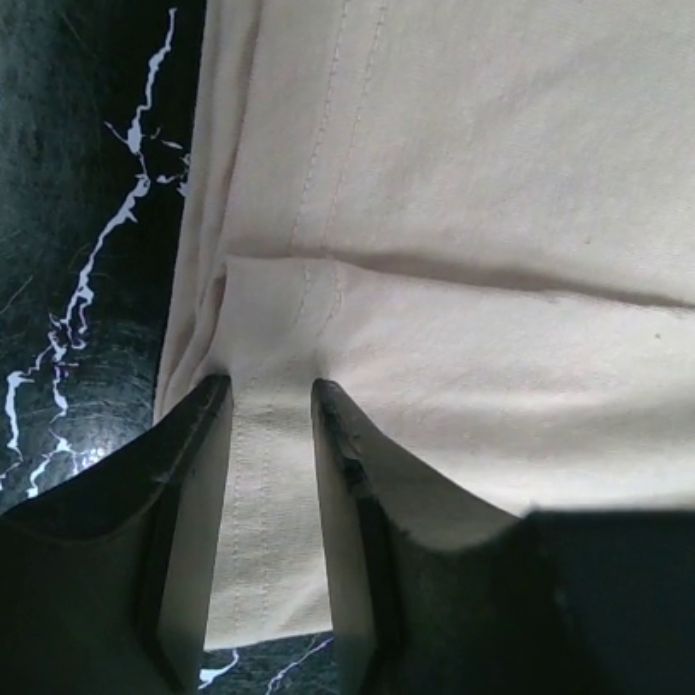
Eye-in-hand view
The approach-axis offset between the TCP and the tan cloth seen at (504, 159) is 4 centimeters.
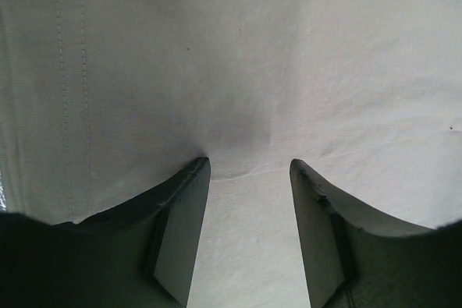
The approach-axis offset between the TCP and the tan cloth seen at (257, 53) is 4 centimeters.
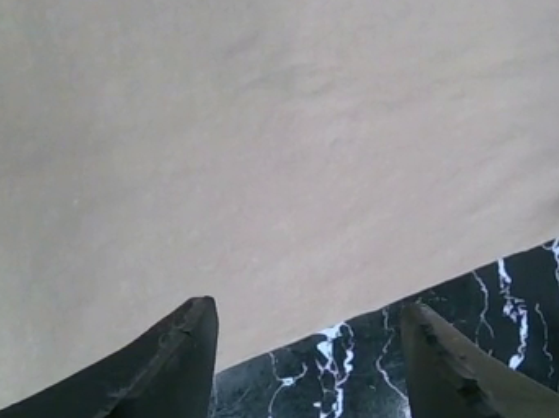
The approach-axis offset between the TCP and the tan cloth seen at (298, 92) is 17 centimeters.
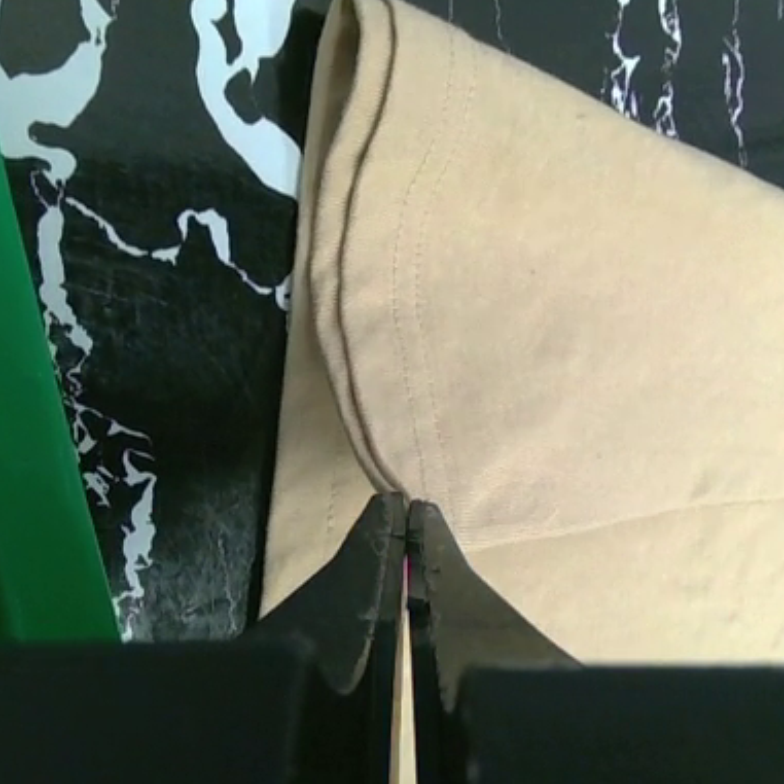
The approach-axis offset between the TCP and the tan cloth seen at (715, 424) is 9 centimeters.
